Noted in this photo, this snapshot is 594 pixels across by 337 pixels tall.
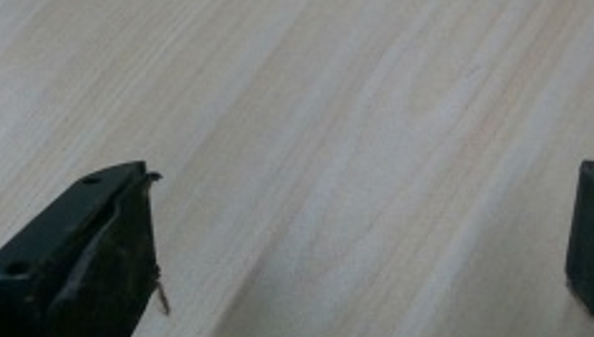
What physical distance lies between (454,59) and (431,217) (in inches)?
1.68

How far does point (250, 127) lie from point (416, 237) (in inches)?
1.95

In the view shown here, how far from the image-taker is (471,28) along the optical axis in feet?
0.451

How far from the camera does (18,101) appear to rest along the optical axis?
15.7cm

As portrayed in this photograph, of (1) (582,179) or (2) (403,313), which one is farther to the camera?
(2) (403,313)

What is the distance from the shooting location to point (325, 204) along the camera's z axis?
0.409 feet

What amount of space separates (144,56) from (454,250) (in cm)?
9.9

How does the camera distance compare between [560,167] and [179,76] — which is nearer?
[560,167]

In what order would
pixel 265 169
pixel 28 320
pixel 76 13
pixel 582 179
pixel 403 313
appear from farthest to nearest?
1. pixel 76 13
2. pixel 265 169
3. pixel 403 313
4. pixel 582 179
5. pixel 28 320

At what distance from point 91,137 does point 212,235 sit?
0.046m

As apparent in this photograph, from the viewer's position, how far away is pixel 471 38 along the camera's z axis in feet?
0.446

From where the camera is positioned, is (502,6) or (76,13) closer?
(502,6)

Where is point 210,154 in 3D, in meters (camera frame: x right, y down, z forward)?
(-0.021, -0.004, 0.137)

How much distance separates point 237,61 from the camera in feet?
0.484

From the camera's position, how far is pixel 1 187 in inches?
5.72

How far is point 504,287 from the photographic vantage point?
0.357 ft

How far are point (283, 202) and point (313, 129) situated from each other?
2.0cm

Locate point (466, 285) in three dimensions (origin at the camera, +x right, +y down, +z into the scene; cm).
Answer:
(3.5, 2.4, 11.0)

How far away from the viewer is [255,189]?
5.11 inches

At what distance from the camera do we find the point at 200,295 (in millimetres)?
121

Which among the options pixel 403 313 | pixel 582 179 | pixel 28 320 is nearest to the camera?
pixel 28 320

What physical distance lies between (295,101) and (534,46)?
0.199 feet

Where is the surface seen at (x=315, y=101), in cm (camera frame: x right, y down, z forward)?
(0.5, -1.7, 13.7)
